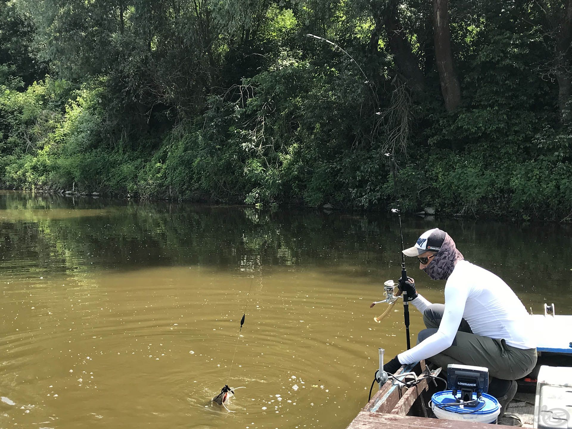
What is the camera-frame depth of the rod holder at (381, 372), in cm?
368.6
